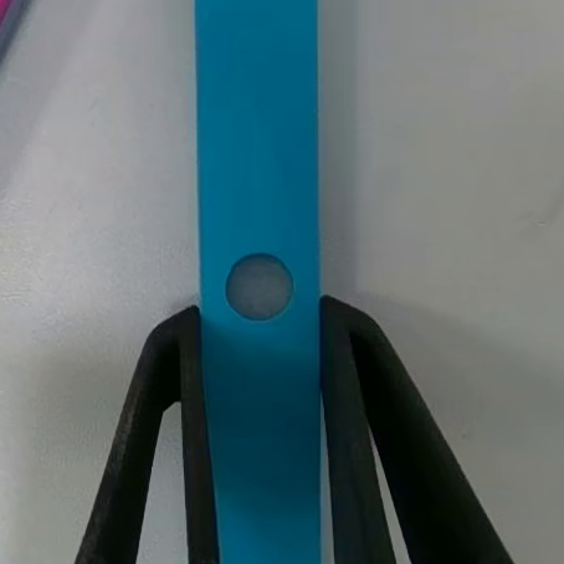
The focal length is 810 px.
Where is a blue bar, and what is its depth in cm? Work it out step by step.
Location: (260, 160)
Edges: (200, 292), (320, 291)
Apparent size = √((320 - 200)² + (292 - 291)²) = 120 px
Real size ≈ 1.7 cm
Depth = focal length · real size / apparent size = 810 · 1.7 / 120 = 11.5 cm
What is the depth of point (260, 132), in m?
0.116
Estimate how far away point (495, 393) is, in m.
0.129
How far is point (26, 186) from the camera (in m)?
0.127
